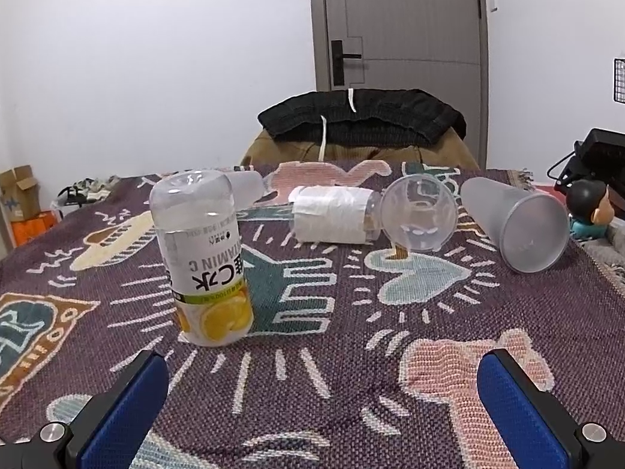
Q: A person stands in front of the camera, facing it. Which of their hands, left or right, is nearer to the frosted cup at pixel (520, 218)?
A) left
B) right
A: A
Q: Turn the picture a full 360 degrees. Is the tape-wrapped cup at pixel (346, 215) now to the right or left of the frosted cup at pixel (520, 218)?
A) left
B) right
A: A
